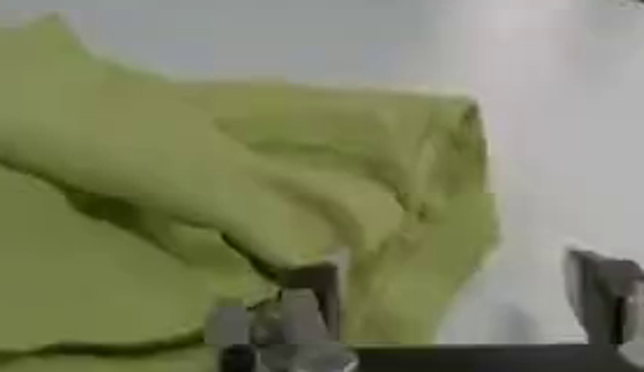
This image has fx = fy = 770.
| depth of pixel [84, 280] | 0.219 meters |
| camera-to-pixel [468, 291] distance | 0.242 meters |
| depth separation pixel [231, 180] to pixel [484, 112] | 0.088 meters |
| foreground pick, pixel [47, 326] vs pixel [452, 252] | pixel [47, 326] |
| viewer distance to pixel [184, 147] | 0.258 meters |
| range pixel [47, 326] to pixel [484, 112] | 0.204 meters |
